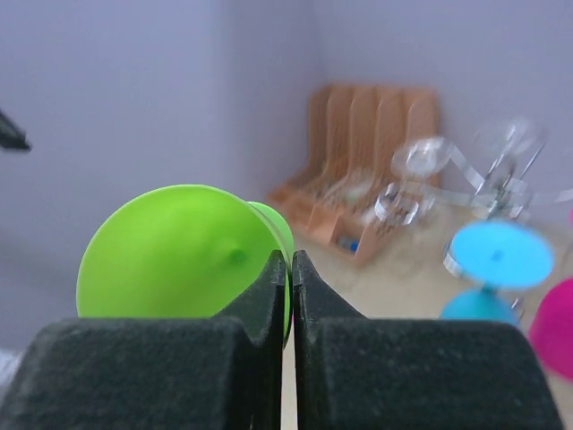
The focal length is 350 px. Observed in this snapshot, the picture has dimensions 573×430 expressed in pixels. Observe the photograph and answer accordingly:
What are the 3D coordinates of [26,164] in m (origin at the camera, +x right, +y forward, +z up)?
(-0.472, 0.616, 0.098)

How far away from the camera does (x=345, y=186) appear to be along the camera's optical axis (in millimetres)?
913

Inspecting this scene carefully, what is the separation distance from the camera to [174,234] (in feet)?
0.541

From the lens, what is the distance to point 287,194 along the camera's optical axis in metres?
0.938

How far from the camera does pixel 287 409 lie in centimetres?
57.3

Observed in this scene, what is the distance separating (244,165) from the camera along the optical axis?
2.960 feet

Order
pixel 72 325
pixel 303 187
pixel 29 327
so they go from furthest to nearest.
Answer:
1. pixel 303 187
2. pixel 29 327
3. pixel 72 325

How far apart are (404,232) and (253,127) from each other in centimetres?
44.6

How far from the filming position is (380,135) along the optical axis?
2.683ft

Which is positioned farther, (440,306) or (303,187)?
(303,187)

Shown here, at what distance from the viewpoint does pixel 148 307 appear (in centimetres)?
15.8

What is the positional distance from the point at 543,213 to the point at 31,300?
1056 mm

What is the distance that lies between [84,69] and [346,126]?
614 millimetres

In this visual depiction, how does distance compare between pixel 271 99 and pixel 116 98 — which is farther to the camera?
pixel 271 99

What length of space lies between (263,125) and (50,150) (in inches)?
18.37

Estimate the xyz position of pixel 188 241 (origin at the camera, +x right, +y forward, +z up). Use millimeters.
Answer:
(-50, 170, -10)

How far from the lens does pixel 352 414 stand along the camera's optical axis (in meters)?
0.030

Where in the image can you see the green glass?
[180,250]
